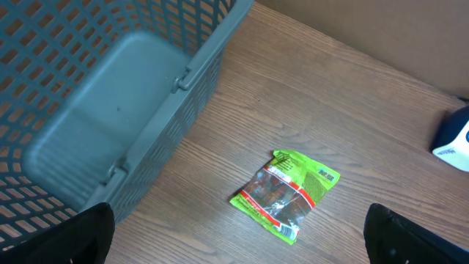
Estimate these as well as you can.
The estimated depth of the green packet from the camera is 44.3 centimetres.
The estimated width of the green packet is 11.8 centimetres.
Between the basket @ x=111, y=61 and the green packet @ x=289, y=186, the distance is 44.9 centimetres.
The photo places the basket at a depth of 50.8 centimetres.
